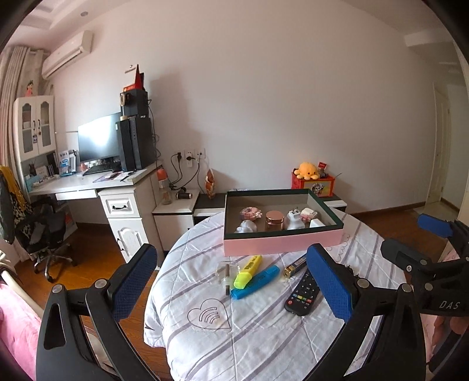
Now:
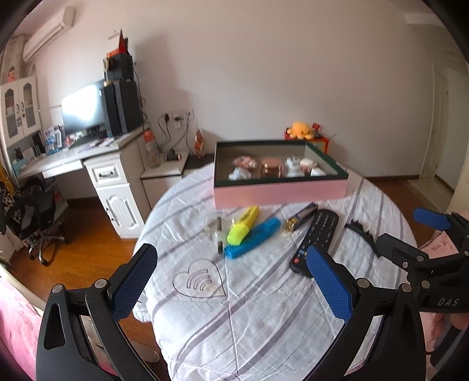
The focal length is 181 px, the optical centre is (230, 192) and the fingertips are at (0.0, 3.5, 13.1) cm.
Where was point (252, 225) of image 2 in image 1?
[255, 272]
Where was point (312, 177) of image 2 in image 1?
[310, 229]
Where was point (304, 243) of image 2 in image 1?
[298, 288]
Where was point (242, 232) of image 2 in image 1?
[246, 278]
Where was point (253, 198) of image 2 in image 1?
[257, 249]
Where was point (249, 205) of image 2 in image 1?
[253, 253]
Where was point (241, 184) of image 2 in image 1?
[247, 237]
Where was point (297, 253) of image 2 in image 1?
[291, 296]
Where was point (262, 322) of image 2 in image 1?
[258, 349]
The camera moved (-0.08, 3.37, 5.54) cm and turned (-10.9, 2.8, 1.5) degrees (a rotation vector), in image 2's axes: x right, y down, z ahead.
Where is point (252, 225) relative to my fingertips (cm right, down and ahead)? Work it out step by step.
Same point in image 1: (255, 272)
Lens distortion: small
With the camera's turn undone = (255, 272) rotated by (10.9, -2.8, -1.5) degrees = (246, 233)
Parallax in y = 233 - 225 = 8 px, too small to triangulate
Depth ≈ 28.9 cm
Right of the camera ≈ 3.7 cm
Down from the camera ≈ 5.3 cm
From the fingertips = (right, down, depth) - fingertips = (3.7, 5.3, 28.9) - (0.0, 3.5, 13.1) = (3.7, 1.8, 15.8) cm
Is that point where the fingertips would close? no
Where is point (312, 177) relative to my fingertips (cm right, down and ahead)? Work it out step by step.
Same point in image 1: (310, 229)
Lens distortion: too large to triangulate
Depth ≈ 31.4 cm
Right of the camera ≈ 15.4 cm
Down from the camera ≈ -2.8 cm
From the fingertips = (right, down, depth) - fingertips = (15.4, -2.8, 31.4) - (0.0, 3.5, 13.1) = (15.4, -6.3, 18.3) cm
Is that point where the fingertips would close? no
